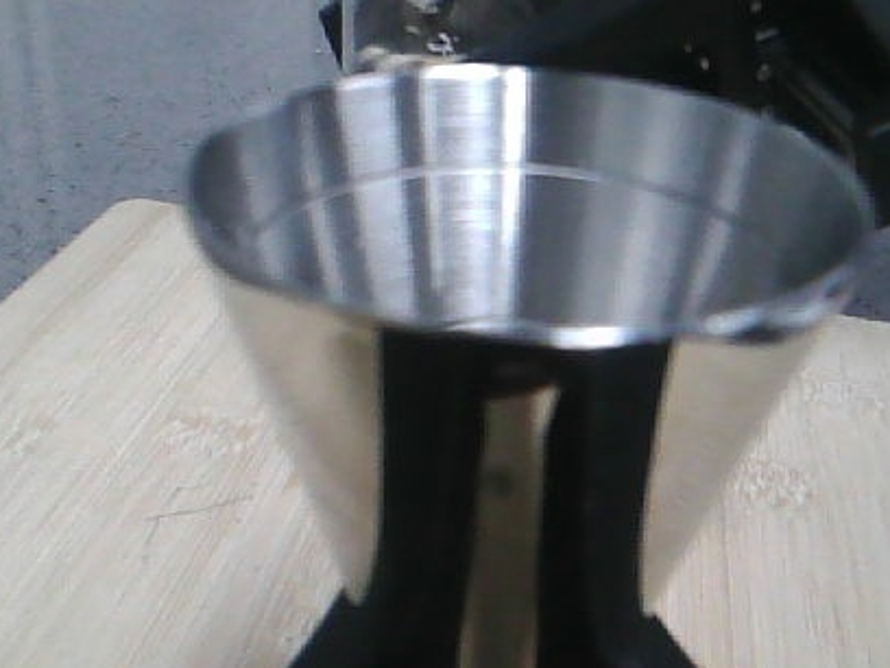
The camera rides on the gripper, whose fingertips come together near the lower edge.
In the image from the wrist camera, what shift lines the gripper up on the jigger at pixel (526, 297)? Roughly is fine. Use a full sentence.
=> Aligning the claw with the jigger at pixel (526, 297) in the tool frame takes 3 millimeters right and 42 millimeters up.
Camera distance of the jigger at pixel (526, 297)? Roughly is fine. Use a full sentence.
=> In camera coordinates, the jigger at pixel (526, 297) has a depth of 94 millimeters.
